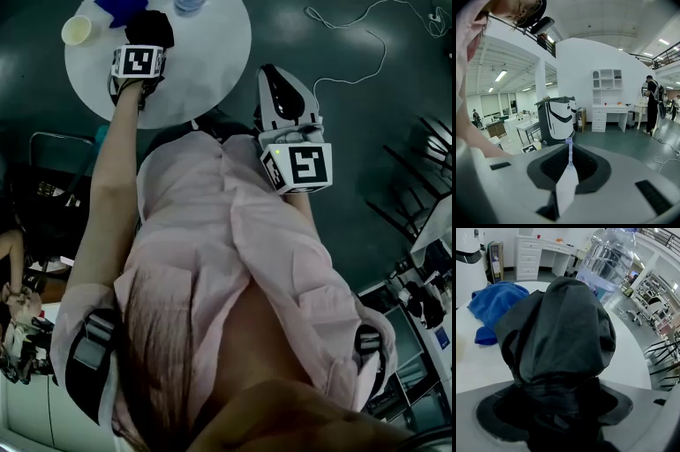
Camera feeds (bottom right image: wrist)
Compute the depth of the spot at [537, 261] in camera coordinates. (Unit: centimeters)
109
Camera distance of the spot at [531, 268] in centimeters?
113
As seen in the photo, which lies farther from the camera: the spot at [574, 273] or the spot at [538, 274]?
spot at [574, 273]
distance the spot at [622, 315] and the spot at [625, 313]
(Unit: centimeters)
28
The spot at [625, 313] or the spot at [547, 270], farther from camera?
spot at [625, 313]
please estimate depth for the spot at [622, 315]
(Unit: centimeters)
198
Distance between the spot at [574, 273] and the spot at [538, 274] please
(Unit: centimeters)
105
How far is the spot at [547, 270] from the spot at [531, 268] in centimeters?
84
